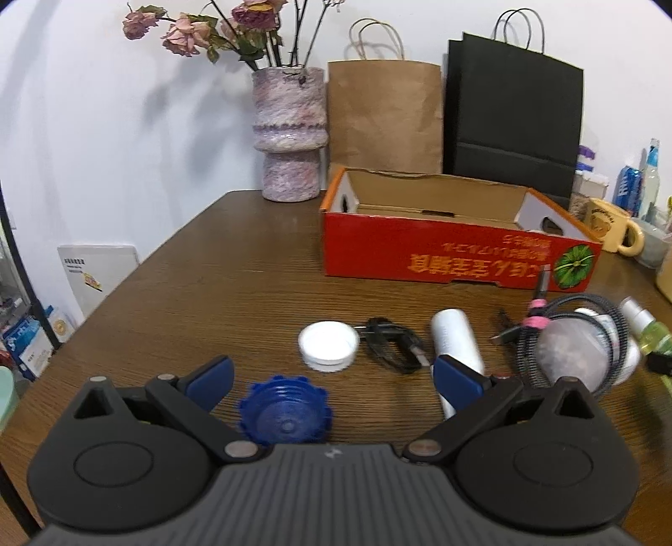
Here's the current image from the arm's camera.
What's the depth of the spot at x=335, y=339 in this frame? 22.5 cm
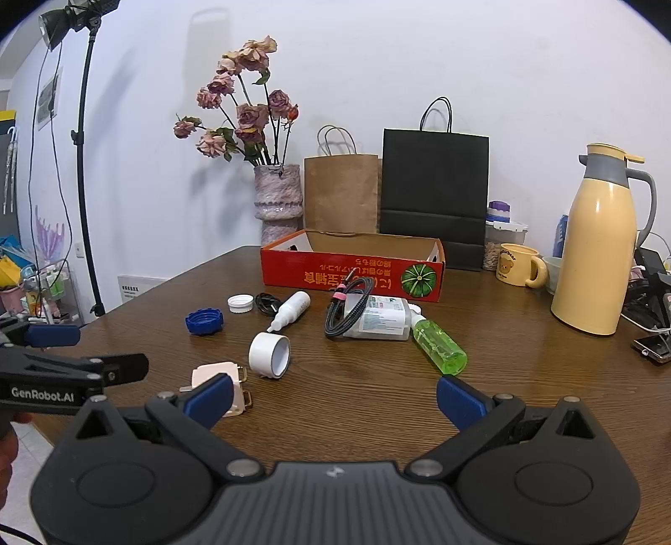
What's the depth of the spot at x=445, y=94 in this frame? 66.1 cm
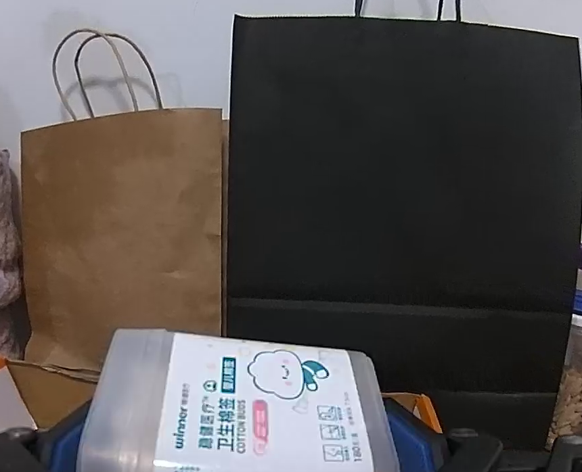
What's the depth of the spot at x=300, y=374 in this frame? 13.3 cm
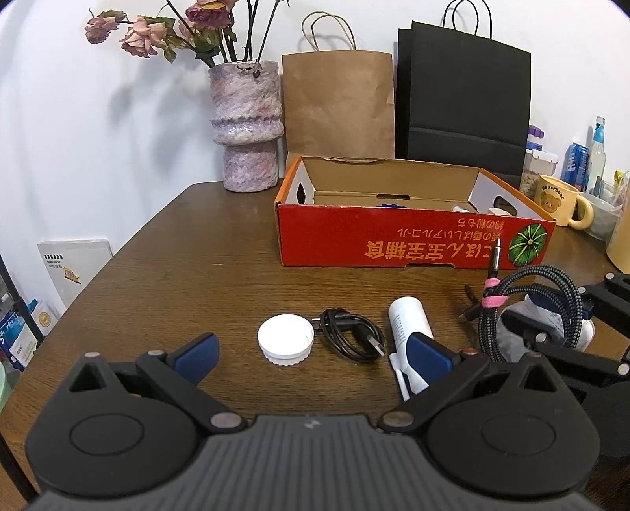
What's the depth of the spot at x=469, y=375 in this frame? 7.6 cm
